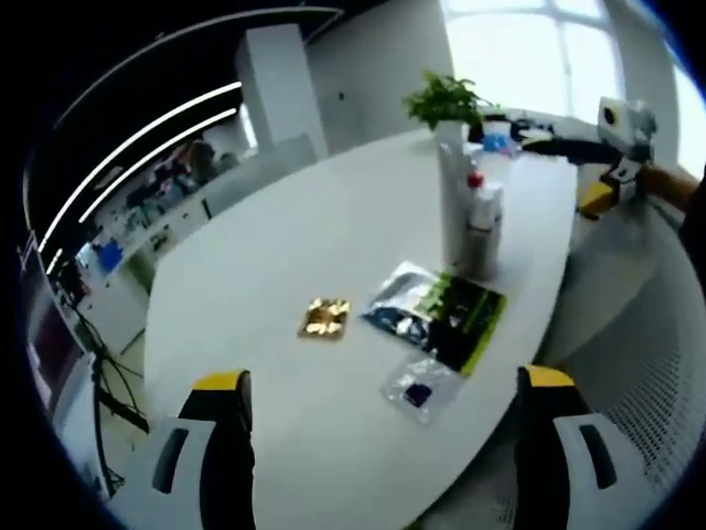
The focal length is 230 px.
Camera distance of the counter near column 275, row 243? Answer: Roughly 49.8cm.
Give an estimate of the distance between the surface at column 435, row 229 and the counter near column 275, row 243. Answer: Roughly 34.8cm.
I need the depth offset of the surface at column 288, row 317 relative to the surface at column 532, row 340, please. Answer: Roughly 10.5cm.
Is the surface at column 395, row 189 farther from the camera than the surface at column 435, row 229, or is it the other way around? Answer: The surface at column 395, row 189.
